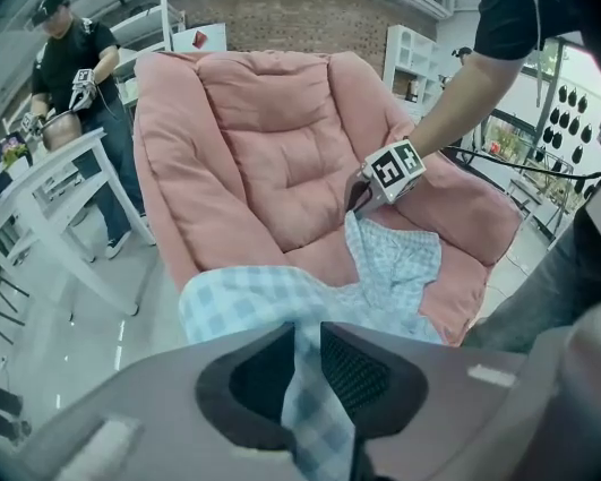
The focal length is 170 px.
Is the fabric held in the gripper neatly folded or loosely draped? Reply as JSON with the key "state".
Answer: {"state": "loosely draped"}
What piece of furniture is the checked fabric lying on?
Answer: The checked fabric is lying on a padded pink armchair.
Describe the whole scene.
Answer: A gripper in the foreground holds part of a light blue and white checked fabric that is spread over a padded pink chair. A person on the right reaches in with another device marked with a black and white pattern. Behind them is a bright room with white furniture, a brick wall and another person standing on the left.
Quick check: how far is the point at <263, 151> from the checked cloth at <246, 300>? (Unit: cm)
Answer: 35.6 cm
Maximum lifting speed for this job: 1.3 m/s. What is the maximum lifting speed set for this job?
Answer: 1.3 m/s
